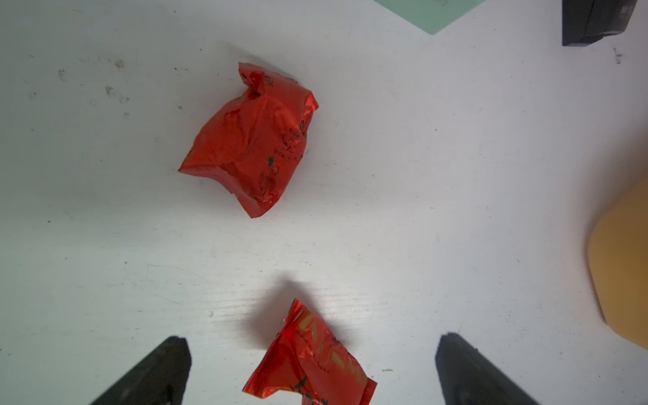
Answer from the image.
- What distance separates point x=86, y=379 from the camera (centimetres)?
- About 15.2 centimetres.
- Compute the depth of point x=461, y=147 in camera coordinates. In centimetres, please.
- Maybe 21.7 centimetres.
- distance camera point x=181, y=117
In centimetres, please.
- Roughly 15.3 centimetres.
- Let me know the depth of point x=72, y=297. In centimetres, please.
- The camera is 14.5 centimetres from point x=72, y=297.
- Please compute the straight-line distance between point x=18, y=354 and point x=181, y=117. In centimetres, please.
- ~15.1 centimetres
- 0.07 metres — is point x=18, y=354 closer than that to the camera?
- no
